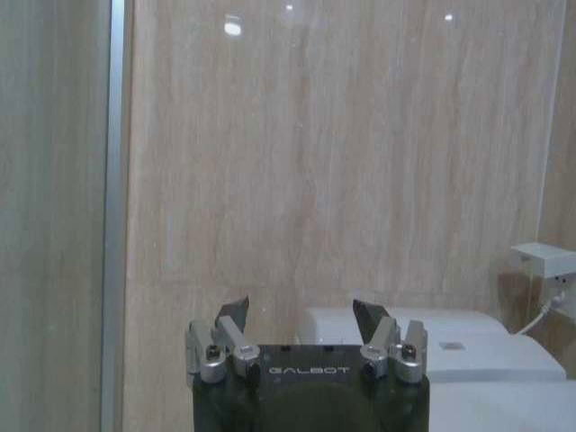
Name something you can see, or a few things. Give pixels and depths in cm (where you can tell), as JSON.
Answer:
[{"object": "cable", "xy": [544, 311]}, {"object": "tank", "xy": [450, 337], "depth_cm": 52.1}]

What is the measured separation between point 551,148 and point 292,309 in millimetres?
783

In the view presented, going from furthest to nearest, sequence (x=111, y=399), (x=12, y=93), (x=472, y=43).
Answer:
(x=472, y=43) → (x=111, y=399) → (x=12, y=93)

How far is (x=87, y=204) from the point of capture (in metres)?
0.563

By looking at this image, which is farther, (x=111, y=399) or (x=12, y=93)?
(x=111, y=399)

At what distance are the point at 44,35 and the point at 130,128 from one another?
0.584 ft

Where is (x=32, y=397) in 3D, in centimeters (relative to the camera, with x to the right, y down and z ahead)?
(-49.8, 25.3, 56.2)

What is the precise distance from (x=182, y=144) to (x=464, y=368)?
24.15 inches

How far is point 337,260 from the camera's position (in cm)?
70.7

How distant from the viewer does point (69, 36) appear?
21.18 inches

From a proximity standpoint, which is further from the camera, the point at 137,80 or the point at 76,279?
the point at 137,80

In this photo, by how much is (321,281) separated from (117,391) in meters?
0.484

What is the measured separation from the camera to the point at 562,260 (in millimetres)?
661

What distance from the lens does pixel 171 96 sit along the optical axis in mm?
623

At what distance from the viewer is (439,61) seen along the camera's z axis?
72.6 cm

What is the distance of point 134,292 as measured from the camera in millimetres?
627

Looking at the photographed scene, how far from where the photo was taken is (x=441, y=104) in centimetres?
73.3

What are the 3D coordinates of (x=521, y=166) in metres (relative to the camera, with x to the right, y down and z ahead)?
(0.628, -0.112, 0.795)
